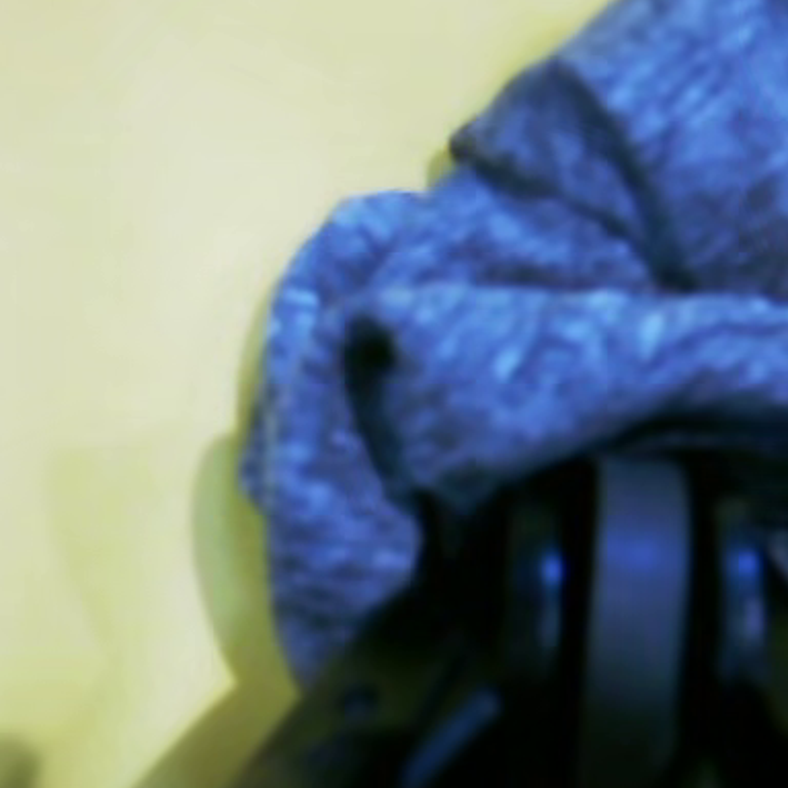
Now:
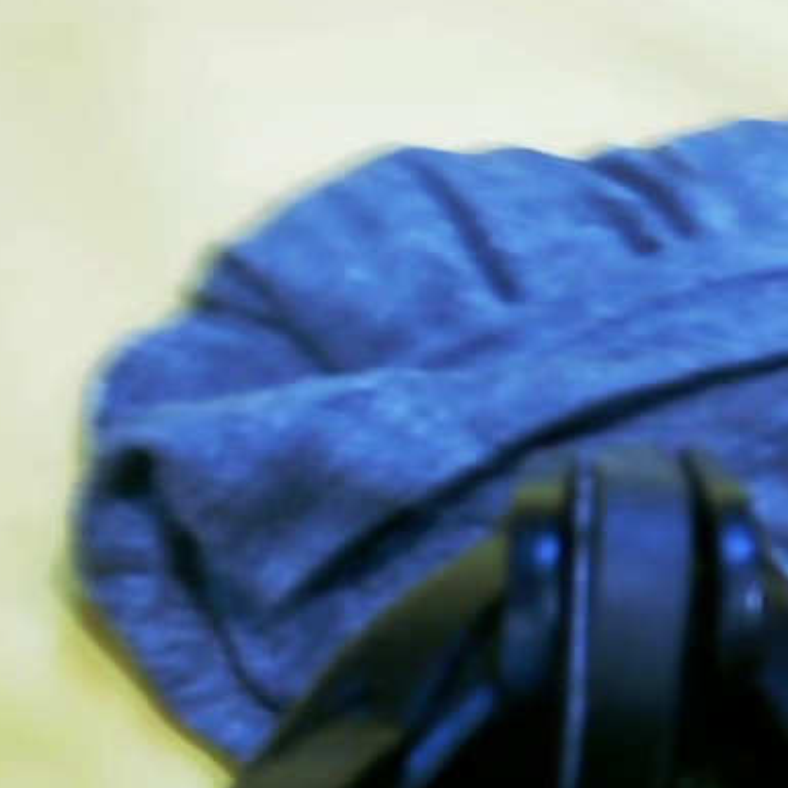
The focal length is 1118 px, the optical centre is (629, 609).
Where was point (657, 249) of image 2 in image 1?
out of view
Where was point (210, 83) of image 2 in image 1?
out of view
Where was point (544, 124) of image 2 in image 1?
out of view
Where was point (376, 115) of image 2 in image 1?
out of view
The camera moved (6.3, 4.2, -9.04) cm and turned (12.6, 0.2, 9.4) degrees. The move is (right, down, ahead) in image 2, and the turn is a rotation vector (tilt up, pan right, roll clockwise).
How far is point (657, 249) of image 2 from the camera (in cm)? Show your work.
Same point in image 1: out of view, so can't triangulate
Estimated depth ≈ 22.8 cm
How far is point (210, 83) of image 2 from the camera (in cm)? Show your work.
Same point in image 1: out of view, so can't triangulate
Estimated depth ≈ 21.5 cm
